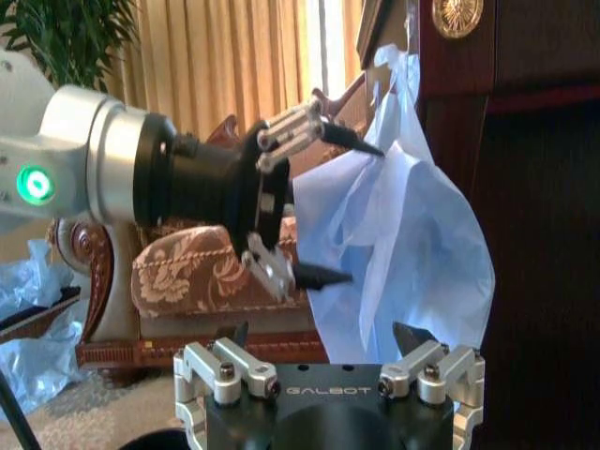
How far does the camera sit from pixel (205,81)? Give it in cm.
About 264.6 centimeters
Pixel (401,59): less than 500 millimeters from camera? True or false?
True
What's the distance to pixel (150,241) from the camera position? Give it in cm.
About 122.9 centimeters
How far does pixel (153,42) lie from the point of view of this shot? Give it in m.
About 2.600 meters
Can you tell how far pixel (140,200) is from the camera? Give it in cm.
About 22.2 centimeters
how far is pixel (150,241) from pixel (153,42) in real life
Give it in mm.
About 1968 millimeters
